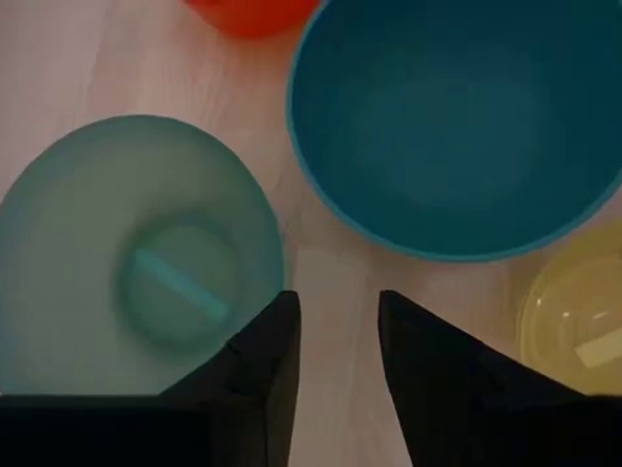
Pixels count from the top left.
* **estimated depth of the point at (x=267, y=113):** 272 mm.
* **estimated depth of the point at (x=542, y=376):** 64 mm.
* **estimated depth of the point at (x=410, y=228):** 209 mm.
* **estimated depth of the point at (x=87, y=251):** 252 mm.
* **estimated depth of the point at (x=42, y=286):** 237 mm.
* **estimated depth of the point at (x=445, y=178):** 241 mm.
